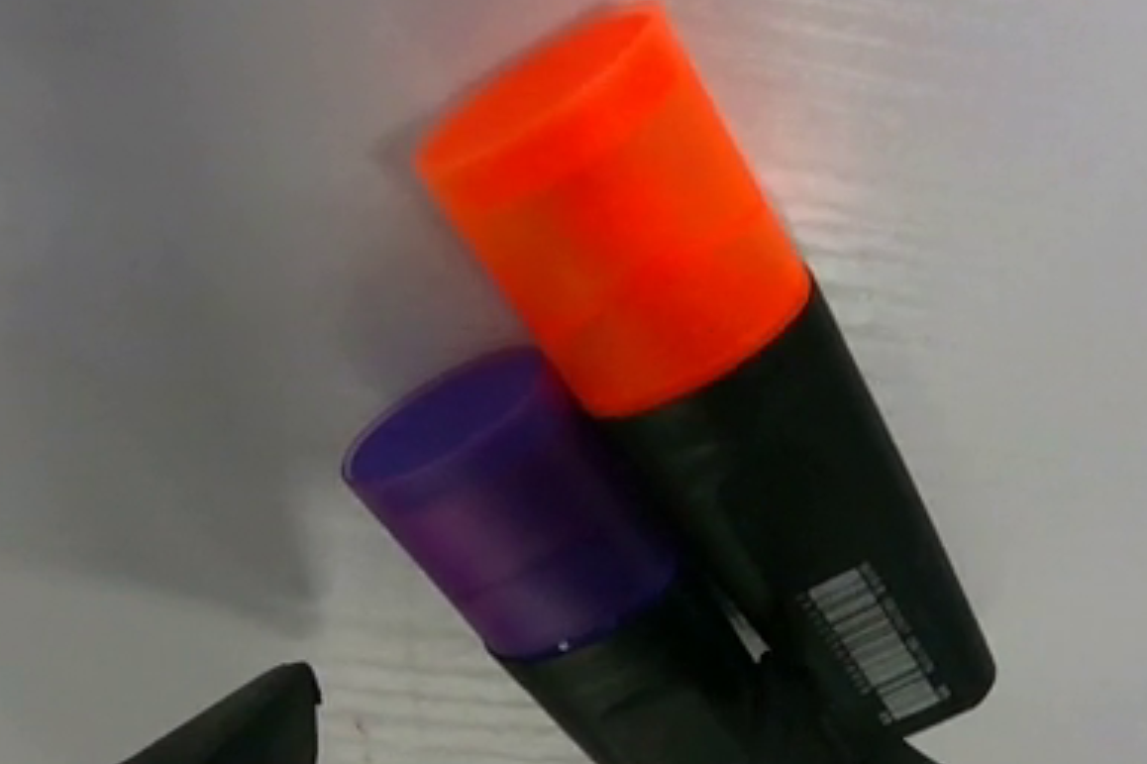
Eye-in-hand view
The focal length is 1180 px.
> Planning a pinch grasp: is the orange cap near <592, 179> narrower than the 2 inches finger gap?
yes
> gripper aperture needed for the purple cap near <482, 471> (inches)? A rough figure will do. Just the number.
1
